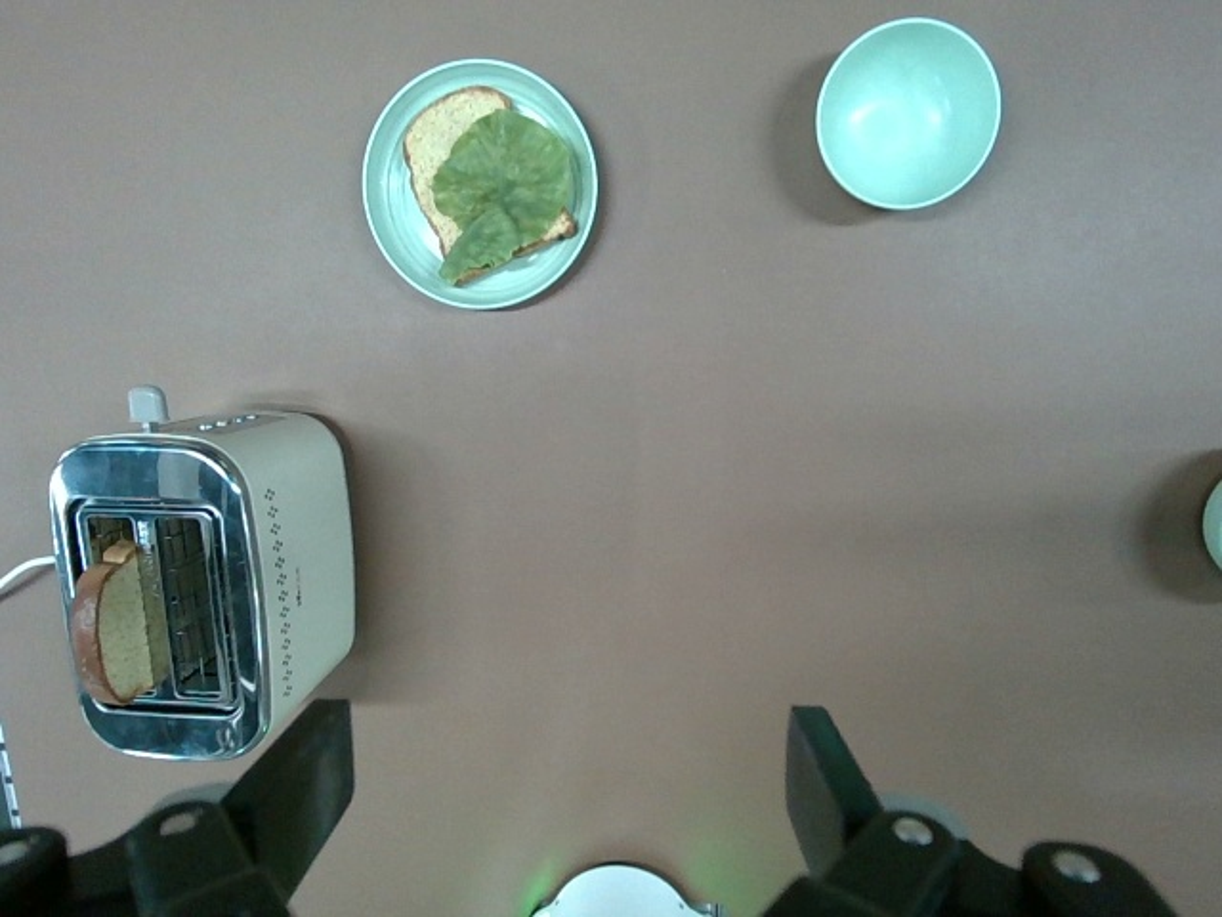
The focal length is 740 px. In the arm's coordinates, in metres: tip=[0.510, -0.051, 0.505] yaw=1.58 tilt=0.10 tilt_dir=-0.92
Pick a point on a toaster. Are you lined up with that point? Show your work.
Toaster: pixel (231, 501)
Where the gripper would land: (651, 451)
Offset right in the image ≈ -0.287 m
Offset up in the image ≈ -0.009 m
Image right, in the arm's axes = (cos(yaw), sin(yaw)) = (cos(1.58), sin(1.58)) = (-0.009, 1.000)
Image up, in the arm's axes = (-sin(yaw), cos(yaw)) = (-1.000, -0.009)
Move = offset right · image right + offset up · image up = -0.287 · (-0.009, 1.000) + (-0.009) · (-1.000, -0.009) = (0.012, -0.287) m
Target = tip + move = (0.510, -0.051) + (0.012, -0.287) = (0.522, -0.338) m
Distance to move = √(0.012² + (-0.287)²) = 0.287 m
Lined up (within 0.02 m)? 0.287 ≥ 0.02, so no
